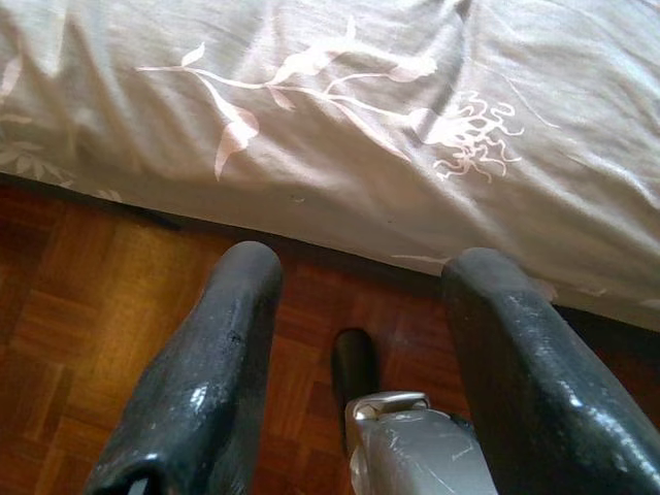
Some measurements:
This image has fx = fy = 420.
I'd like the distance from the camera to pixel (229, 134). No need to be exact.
Roughly 11 in.

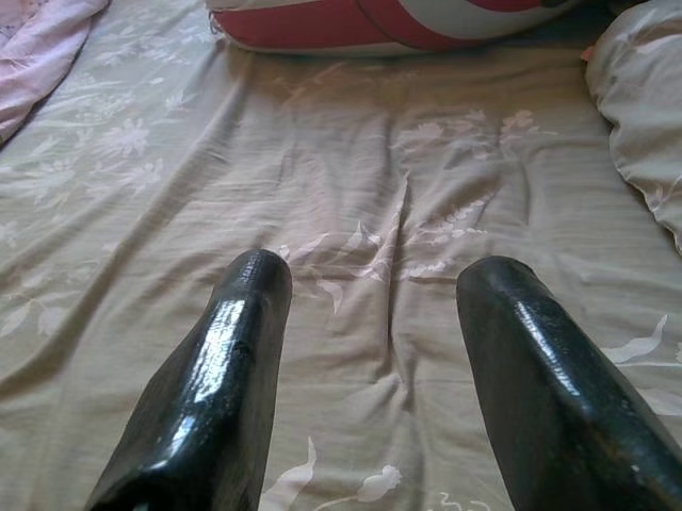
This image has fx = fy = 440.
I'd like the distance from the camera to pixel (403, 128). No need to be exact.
Roughly 21 in.

